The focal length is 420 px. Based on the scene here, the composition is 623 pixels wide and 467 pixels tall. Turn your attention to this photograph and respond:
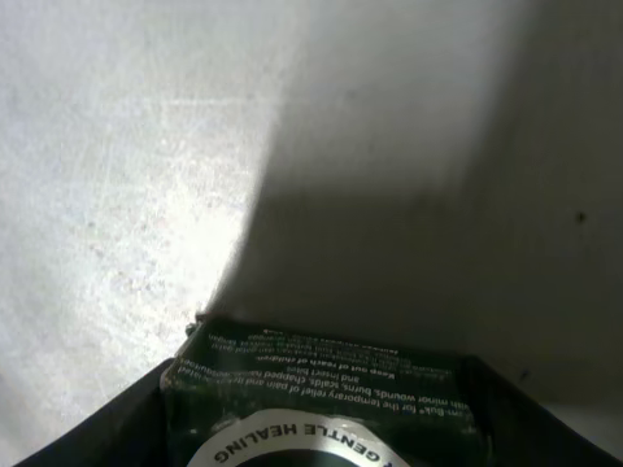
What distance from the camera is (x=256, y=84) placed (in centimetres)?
8.4

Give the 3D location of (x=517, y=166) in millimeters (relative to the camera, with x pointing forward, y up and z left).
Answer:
(81, 13, -40)

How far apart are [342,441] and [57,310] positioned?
0.079 m

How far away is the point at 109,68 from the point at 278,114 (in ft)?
0.121

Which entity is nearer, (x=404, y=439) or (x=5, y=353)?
(x=404, y=439)

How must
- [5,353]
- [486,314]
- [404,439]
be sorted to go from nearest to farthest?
[404,439]
[486,314]
[5,353]

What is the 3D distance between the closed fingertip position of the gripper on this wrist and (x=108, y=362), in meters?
0.052

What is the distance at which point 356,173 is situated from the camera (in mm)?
86

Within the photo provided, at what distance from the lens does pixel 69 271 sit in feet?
0.333

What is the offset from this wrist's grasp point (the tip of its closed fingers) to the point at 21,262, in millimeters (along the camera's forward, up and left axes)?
(8, 27, 70)

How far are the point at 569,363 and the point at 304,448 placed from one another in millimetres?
60

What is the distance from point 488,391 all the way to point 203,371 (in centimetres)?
5.3

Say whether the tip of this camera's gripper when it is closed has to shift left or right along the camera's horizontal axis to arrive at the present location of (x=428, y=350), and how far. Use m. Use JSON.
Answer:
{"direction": "right", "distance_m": 0.027}

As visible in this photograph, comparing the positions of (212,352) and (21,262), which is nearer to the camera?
(212,352)

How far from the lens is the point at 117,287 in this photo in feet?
0.330

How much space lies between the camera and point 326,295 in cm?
9.3

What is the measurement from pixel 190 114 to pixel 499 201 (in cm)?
6.5

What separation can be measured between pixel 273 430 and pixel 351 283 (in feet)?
0.112

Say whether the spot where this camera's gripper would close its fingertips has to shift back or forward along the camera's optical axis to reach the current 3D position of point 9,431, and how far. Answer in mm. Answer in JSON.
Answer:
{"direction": "forward", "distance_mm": 22}

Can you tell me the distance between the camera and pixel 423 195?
8.5 cm

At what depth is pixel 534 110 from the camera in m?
0.078

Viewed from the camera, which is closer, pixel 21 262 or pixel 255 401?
pixel 255 401

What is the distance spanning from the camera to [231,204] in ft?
0.300

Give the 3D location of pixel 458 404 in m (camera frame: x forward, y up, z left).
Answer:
(0.074, -0.030, -0.026)

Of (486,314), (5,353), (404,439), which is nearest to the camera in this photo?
(404,439)

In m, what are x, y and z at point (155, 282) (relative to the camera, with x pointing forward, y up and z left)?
(0.099, -0.011, 0.037)

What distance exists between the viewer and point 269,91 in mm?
84
